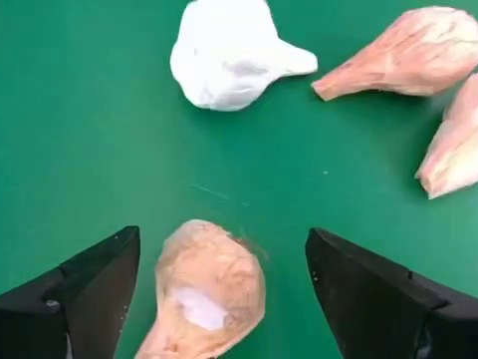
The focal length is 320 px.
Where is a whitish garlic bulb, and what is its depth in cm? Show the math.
Position in the image: (427, 51)
Endpoints: (380, 36), (426, 95)
Apparent size = √((426 - 380)² + (95 - 36)²) = 75 px
Real size ≈ 3.5 cm
Distance from the camera = focal length × real size / apparent size = 320 × 3.5 / 75 = 14.9 cm
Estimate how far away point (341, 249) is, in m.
0.085
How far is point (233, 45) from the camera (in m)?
0.138
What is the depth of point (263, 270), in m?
0.143
